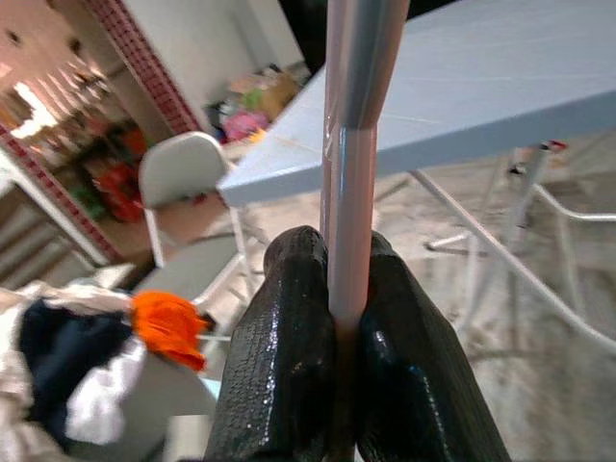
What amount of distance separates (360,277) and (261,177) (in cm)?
61.5

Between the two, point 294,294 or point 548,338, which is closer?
point 294,294

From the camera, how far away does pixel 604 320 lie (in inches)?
36.87

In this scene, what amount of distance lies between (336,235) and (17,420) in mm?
805

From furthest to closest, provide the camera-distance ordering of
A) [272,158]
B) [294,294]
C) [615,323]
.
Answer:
[615,323]
[272,158]
[294,294]

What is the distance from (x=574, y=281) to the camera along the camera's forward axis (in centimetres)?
91.8

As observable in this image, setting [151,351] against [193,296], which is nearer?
[151,351]

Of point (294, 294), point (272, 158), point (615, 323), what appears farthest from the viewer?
point (615, 323)

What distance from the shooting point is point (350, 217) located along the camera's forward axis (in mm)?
62

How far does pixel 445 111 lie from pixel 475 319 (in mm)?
773

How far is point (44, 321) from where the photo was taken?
0.69 metres

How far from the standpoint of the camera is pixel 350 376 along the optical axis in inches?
2.56

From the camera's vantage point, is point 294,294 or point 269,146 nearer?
point 294,294

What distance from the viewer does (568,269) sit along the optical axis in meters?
0.93

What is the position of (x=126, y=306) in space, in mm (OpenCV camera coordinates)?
(-372, 165, 796)

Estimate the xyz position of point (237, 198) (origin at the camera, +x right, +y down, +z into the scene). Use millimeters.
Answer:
(-131, -51, 722)

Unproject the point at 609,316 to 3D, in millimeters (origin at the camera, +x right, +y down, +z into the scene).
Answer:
(730, 218, 940)

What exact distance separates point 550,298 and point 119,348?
0.85 metres

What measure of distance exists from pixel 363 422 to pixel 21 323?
811mm

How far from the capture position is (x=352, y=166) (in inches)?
2.42

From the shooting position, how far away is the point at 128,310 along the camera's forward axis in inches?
31.37

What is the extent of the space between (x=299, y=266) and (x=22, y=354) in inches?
31.03

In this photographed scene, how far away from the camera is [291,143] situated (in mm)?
733
